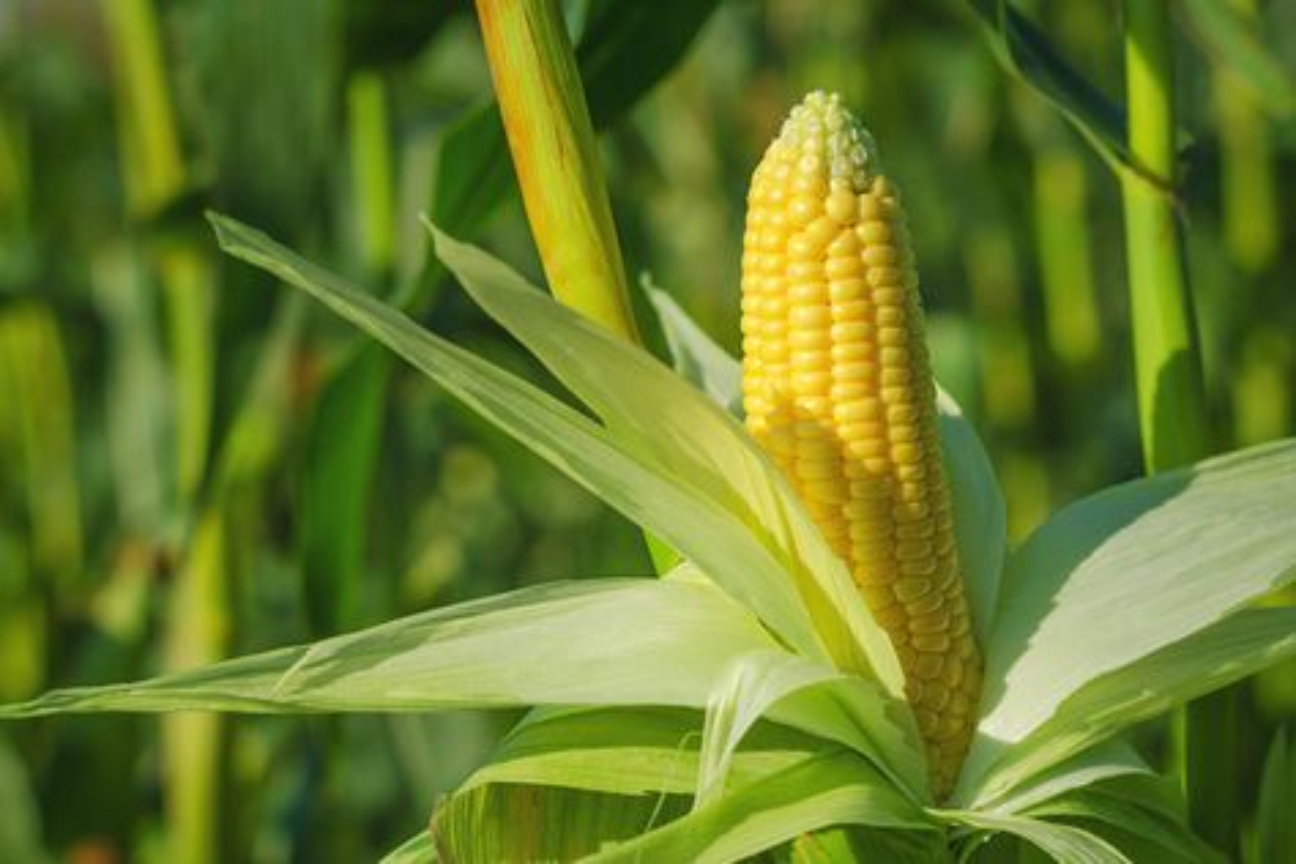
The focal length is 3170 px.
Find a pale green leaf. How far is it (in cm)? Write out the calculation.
Pixel: (561, 441)
Edge pixels: (211, 217), (824, 654)
Span in pixels = √((824 - 211)² + (654 - 217)²) = 753 px
Actual span ≈ 18.0 cm
Depth = focal length × actual span / span in pixels = 3170 × 18.0 / 753 = 75.8 cm
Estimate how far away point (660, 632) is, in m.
0.762
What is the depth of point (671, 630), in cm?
76.3
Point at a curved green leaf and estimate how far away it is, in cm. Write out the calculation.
Pixel: (687, 463)
Edge pixels: (430, 228), (900, 676)
Span in pixels = √((900 - 430)² + (676 - 228)²) = 649 px
Actual span ≈ 15.5 cm
Depth = focal length × actual span / span in pixels = 3170 × 15.5 / 649 = 75.7 cm
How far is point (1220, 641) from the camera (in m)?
0.782
